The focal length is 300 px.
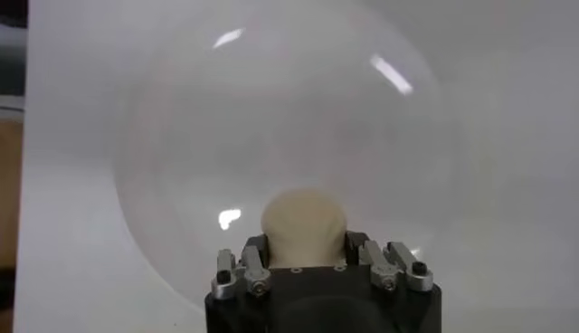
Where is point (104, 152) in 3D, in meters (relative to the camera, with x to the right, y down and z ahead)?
(-0.177, -0.016, 0.280)

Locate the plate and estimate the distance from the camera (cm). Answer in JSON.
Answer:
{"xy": [289, 118], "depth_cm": 29.2}

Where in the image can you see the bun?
(303, 222)

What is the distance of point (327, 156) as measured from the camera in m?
0.295

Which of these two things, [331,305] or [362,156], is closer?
[331,305]

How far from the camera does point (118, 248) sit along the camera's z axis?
0.916 ft

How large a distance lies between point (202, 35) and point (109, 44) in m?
0.091

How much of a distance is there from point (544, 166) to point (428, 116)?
147 mm

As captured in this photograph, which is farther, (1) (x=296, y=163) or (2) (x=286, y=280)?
(1) (x=296, y=163)

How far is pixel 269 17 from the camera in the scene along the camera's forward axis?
0.281 metres

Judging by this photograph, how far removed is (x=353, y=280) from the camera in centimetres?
15.5

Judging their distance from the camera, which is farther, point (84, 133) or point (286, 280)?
point (84, 133)

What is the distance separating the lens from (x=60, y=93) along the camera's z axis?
277 mm

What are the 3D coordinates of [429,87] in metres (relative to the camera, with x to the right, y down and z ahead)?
(0.133, -0.080, 0.291)

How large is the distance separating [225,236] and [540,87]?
0.364m

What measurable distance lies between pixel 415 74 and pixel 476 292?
0.236 m

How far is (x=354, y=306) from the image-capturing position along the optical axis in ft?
0.441

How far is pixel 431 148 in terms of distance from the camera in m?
0.297

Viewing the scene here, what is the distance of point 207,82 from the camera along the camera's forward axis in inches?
11.09
